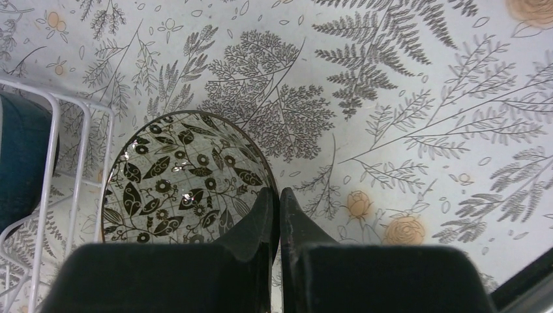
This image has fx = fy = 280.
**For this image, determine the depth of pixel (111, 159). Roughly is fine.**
About 25 cm from the camera.

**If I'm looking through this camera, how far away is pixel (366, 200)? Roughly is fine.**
Approximately 21 cm.

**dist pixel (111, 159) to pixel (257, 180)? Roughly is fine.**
About 15 cm.

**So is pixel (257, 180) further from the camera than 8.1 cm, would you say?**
yes

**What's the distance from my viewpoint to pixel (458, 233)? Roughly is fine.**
Depth: 20 cm.

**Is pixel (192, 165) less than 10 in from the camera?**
yes

